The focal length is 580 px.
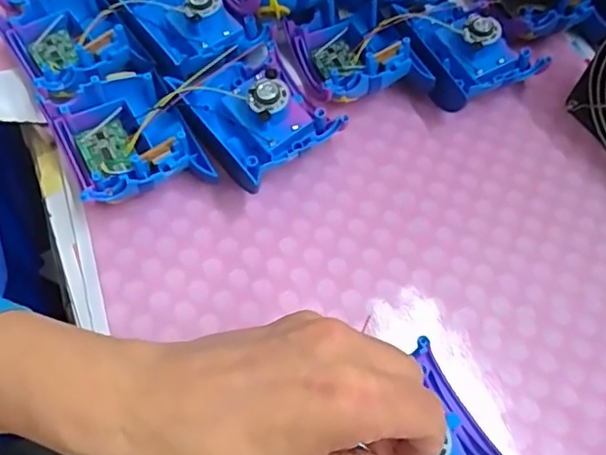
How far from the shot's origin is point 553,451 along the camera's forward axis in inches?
11.99

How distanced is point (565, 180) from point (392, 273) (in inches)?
5.79

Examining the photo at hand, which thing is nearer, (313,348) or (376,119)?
(313,348)

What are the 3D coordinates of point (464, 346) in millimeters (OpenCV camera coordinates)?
(93, 69, 332)

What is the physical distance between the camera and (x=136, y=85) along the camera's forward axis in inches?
14.82

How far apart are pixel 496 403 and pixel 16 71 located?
38.7 centimetres

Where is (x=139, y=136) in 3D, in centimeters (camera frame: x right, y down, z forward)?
(-10.2, -5.7, 36.1)

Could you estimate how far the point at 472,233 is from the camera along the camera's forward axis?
0.373 m

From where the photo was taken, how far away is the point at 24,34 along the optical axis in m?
0.404

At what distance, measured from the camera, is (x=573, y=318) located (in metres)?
0.345

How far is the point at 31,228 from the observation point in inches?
25.78

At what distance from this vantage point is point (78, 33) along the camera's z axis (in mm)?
405

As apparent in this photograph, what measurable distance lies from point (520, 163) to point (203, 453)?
0.303m

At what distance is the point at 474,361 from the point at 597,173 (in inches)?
6.84

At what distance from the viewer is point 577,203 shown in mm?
388

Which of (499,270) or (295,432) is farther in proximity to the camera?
(499,270)

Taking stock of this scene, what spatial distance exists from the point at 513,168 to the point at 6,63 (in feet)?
1.208

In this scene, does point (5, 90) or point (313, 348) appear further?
point (5, 90)

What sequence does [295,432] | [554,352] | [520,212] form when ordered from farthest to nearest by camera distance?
[520,212] → [554,352] → [295,432]

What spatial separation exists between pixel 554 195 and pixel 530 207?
0.071 ft

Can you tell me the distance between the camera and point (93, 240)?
0.347m

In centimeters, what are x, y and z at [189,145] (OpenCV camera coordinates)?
(-7.2, -5.2, 36.3)

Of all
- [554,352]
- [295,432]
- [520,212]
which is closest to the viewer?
[295,432]
